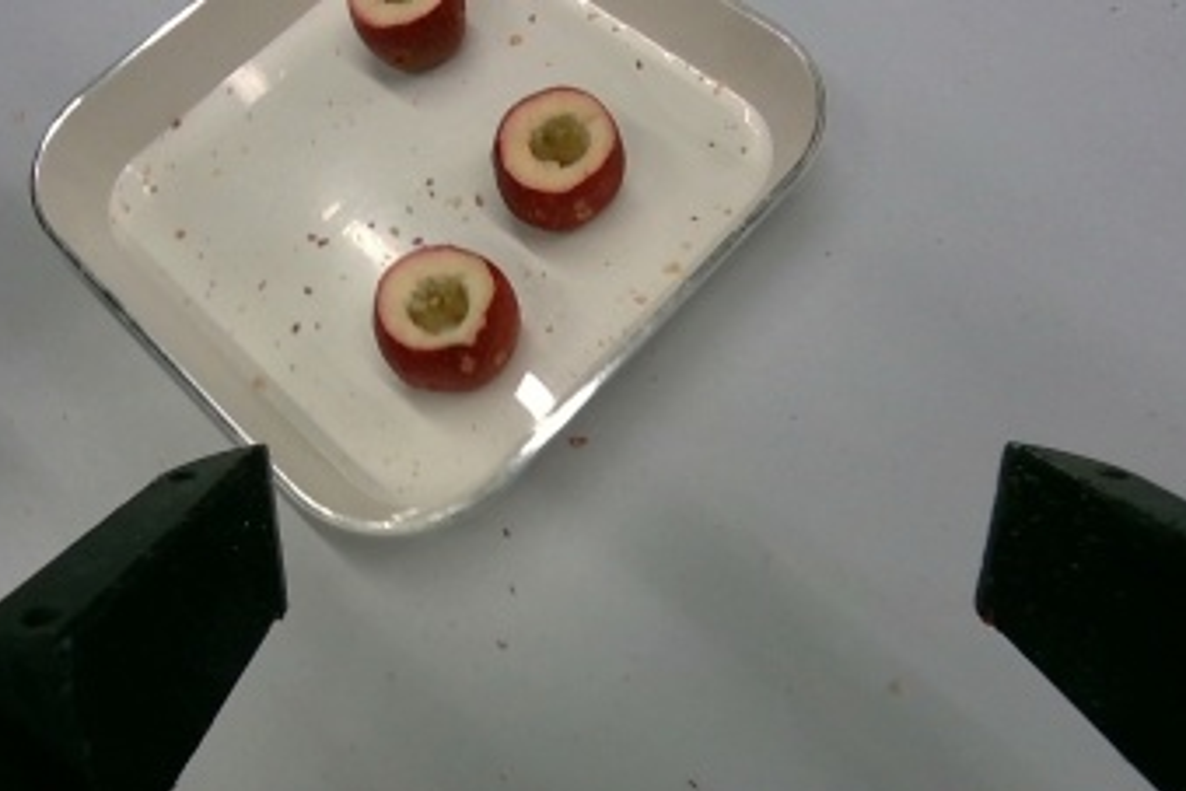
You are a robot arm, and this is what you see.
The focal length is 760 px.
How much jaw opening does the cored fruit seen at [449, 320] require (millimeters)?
29
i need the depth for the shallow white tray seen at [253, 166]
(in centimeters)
19.7
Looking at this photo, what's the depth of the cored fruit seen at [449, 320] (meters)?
0.158
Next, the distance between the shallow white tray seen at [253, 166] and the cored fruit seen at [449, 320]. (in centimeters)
8.2
